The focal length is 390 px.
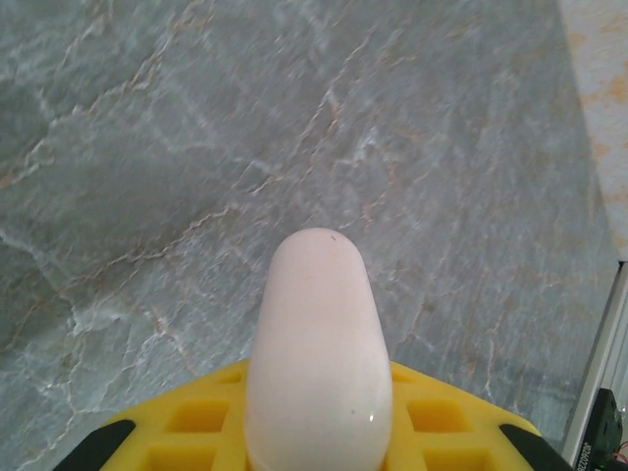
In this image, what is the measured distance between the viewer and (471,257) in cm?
25.8

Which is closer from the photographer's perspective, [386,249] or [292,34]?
[292,34]

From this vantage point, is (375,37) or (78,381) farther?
(375,37)

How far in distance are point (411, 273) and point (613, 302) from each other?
43.5 centimetres

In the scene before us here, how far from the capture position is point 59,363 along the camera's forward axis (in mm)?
110

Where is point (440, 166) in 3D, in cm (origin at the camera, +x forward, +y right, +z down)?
(23.9, 8.1, -4.3)

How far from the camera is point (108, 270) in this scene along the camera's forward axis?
0.119 metres

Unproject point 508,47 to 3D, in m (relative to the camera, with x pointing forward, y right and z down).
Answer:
(0.310, 0.162, -0.153)

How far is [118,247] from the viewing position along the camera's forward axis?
4.76 inches

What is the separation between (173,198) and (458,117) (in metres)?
0.202

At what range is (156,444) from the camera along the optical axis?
0.185 feet

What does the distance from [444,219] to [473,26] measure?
148 millimetres

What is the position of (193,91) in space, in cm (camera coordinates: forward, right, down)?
(13.9, -4.2, -5.2)

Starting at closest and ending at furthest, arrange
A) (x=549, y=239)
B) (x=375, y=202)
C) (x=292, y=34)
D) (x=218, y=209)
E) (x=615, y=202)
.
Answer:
1. (x=218, y=209)
2. (x=292, y=34)
3. (x=375, y=202)
4. (x=549, y=239)
5. (x=615, y=202)

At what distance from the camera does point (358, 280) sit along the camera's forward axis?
78 mm

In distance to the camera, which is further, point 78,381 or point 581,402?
point 581,402

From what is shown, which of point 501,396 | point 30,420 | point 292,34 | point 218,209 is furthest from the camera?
point 501,396

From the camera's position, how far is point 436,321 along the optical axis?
22.9 cm

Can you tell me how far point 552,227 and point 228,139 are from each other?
33.1 cm

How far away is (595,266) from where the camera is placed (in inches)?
16.99

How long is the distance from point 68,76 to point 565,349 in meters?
0.432

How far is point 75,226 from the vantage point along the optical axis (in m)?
0.114

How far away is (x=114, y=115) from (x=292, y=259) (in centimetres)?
8.5
